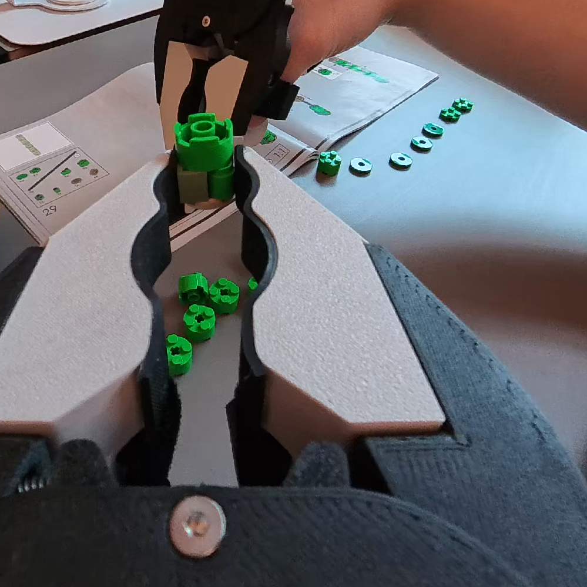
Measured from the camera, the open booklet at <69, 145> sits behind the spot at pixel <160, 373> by 23.6 centimetres.
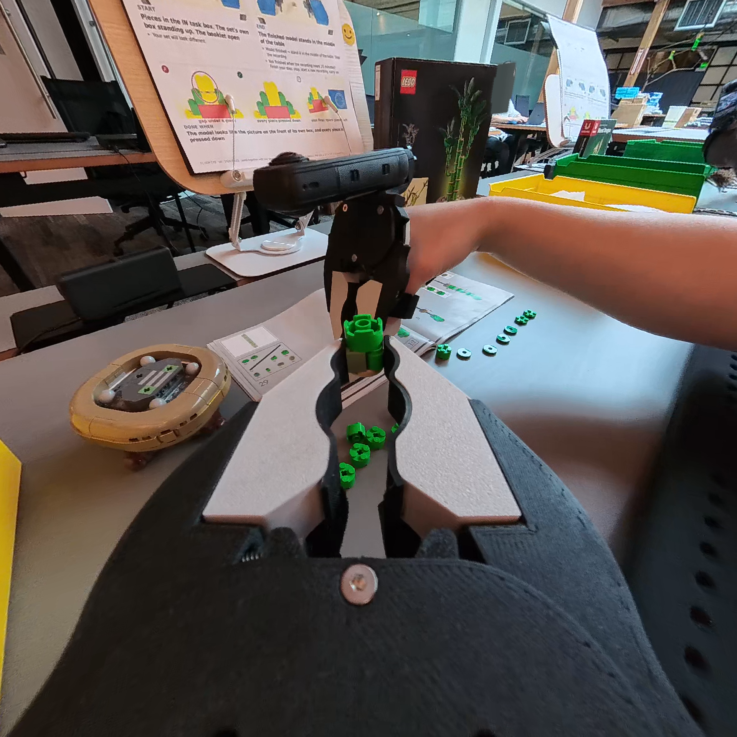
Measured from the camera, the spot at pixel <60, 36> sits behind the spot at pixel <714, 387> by 241.8 centimetres.
